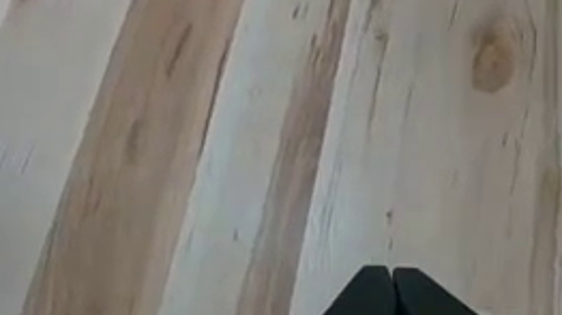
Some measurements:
Operator: From this vantage point, how far off is the surface at column 494, row 39?
[A] 18.3 cm [B] 30.2 cm
Robot: [B]
Operator: Quick check: how far is the surface at column 425, row 161 from the surface at column 442, row 146? Report lengths in centimeters.
Robot: 1.0 cm.
Operator: What's the range from the camera to the surface at column 39, row 71?
[A] 121.5 cm [B] 45.0 cm [C] 27.4 cm [D] 74.0 cm
Robot: [C]
Operator: If you measured straight from the surface at column 485, row 161 to the surface at column 226, row 211 with a ruler, what would you get?
[A] 5.6 cm [B] 10.6 cm
Robot: [B]
